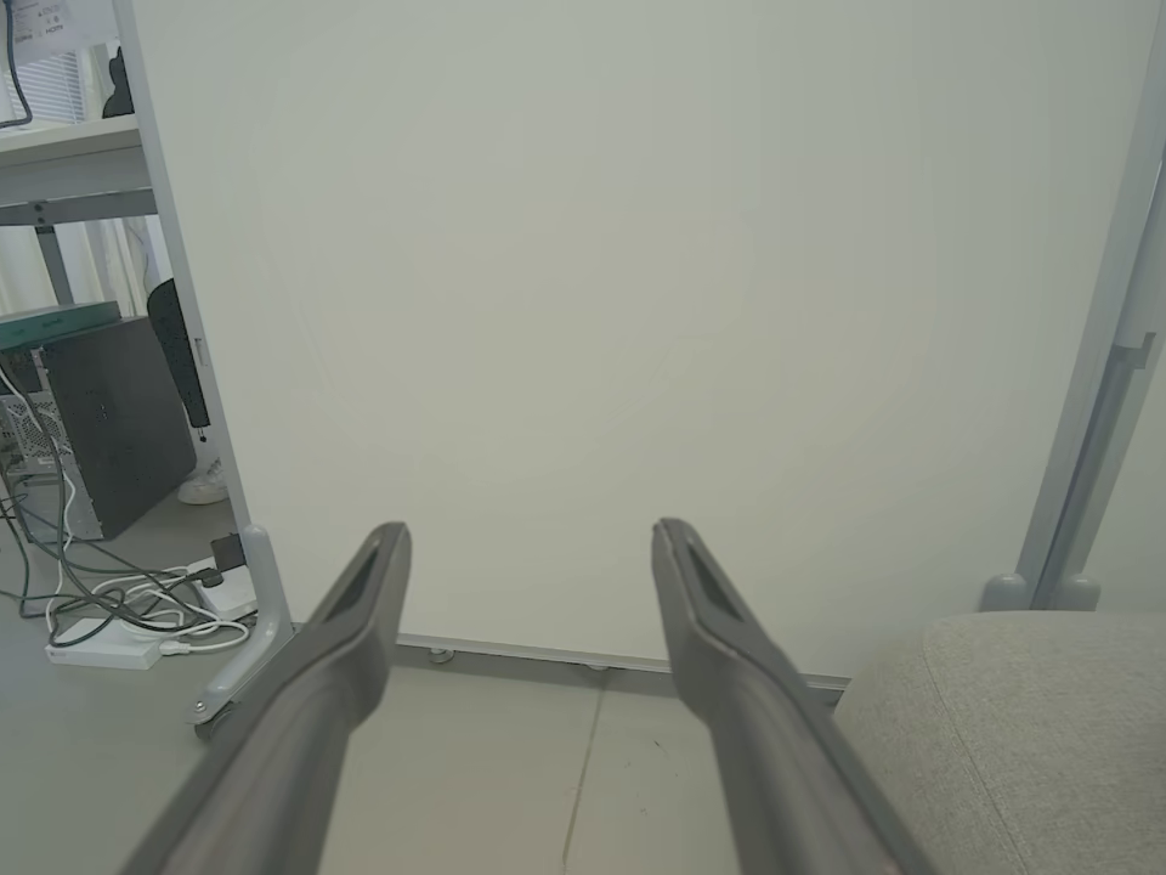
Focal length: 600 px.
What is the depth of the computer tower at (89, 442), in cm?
133.4
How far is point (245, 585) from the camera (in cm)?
107.4
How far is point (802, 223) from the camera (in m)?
0.539
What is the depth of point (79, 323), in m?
1.250
